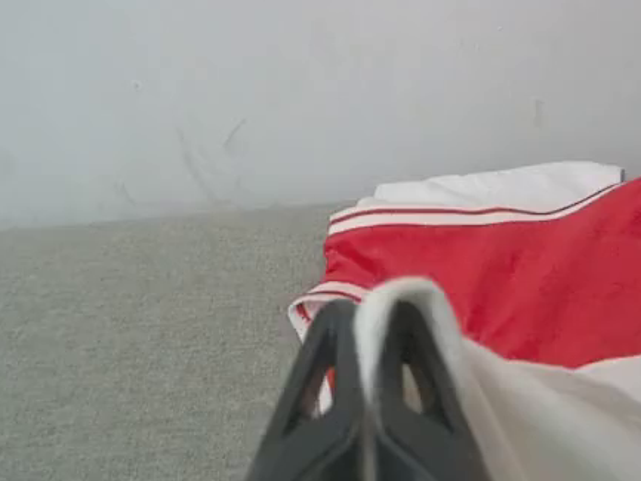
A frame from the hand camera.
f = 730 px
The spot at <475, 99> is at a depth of 52 centimetres.
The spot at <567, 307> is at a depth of 29 centimetres.
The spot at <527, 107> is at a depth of 52 centimetres.
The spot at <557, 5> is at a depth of 48 centimetres.
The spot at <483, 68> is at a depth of 51 centimetres.
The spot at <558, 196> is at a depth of 38 centimetres.
